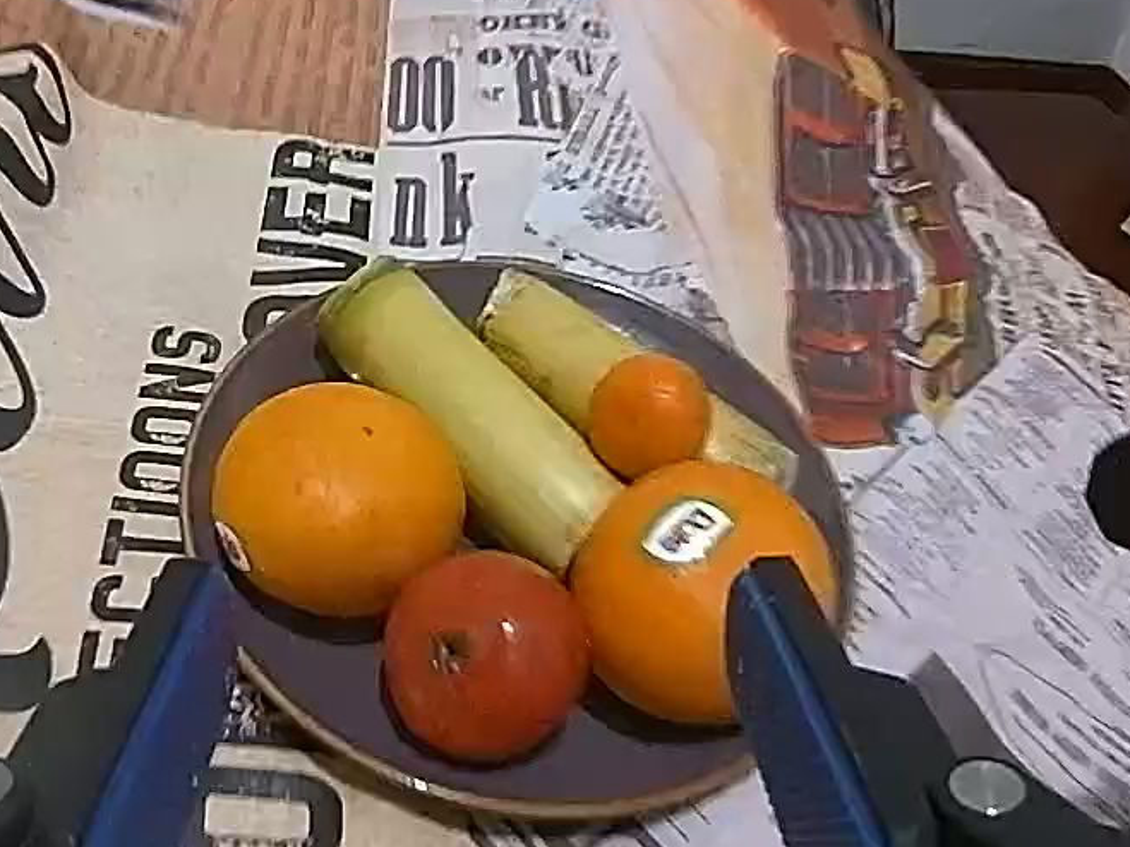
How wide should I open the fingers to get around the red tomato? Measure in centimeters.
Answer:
4.7 centimeters
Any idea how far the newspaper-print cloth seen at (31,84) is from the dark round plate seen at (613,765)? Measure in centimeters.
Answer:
31.6 centimeters
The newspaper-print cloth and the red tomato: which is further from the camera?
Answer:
the newspaper-print cloth
